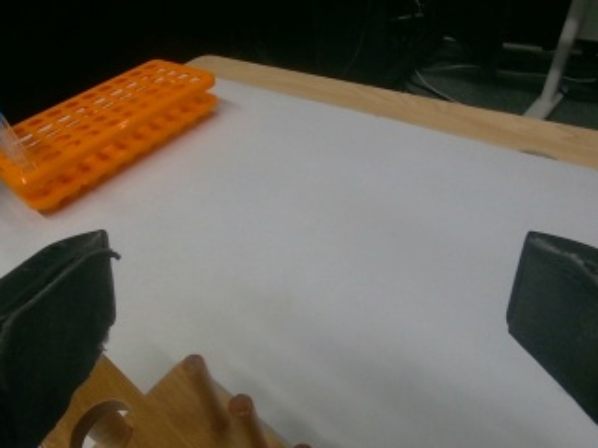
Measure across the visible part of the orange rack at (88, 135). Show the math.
True size ≈ 24.1 cm
Edge pixels: (8, 185), (198, 69)
Apparent size = √((198 - 8)² + (185 - 69)²) = 223 px
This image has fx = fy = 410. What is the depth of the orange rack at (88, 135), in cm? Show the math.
Depth = focal length · true size / apparent size = 410 · 24.1 / 223 = 44.3 cm
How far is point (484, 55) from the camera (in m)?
1.566
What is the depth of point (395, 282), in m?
0.275
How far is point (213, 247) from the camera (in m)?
0.327
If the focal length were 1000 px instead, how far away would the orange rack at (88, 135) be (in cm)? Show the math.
Depth = focal length · true size / apparent size = 1000 · 24.1 / 223 = 108.1 cm
